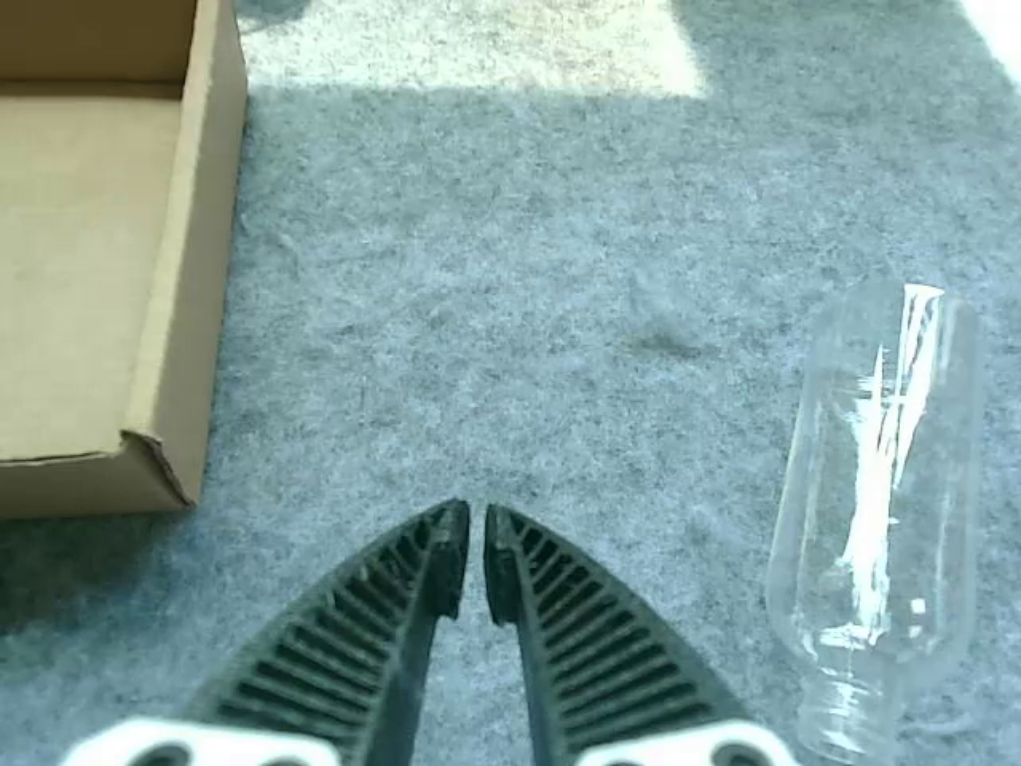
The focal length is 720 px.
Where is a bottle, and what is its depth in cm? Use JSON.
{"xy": [870, 578], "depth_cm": 18.3}
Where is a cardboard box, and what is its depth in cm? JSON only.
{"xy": [122, 91], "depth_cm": 23.2}
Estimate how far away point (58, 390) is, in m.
0.180
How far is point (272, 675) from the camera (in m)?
0.085
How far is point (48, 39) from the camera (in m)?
0.217
